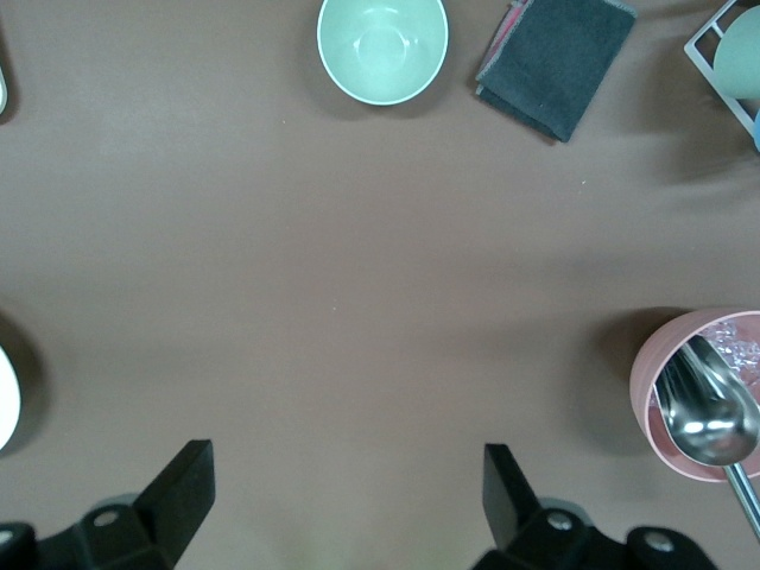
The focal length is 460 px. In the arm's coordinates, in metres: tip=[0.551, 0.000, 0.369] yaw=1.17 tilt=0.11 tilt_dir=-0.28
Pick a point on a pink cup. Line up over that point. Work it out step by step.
Pink cup: pixel (666, 341)
Going straight down, the gripper lands at: (365, 268)
Offset right in the picture ≈ 0.319 m
Offset up in the picture ≈ -0.072 m
Picture right, in the arm's axes = (cos(yaw), sin(yaw)) = (cos(1.17), sin(1.17)) = (0.390, 0.921)
Picture up, in the arm's axes = (-sin(yaw), cos(yaw)) = (-0.921, 0.390)
Move = offset right × picture right + offset up × picture up = 0.319 × (0.390, 0.921) + (-0.072) × (-0.921, 0.390) = (0.191, 0.266) m
Target = tip + move = (0.551, 0.000) + (0.191, 0.266) = (0.742, 0.266) m
Distance to move = √(0.191² + 0.266²) = 0.327 m
Lined up before the move (within 0.02 m)? 0.327 ≥ 0.02, so no
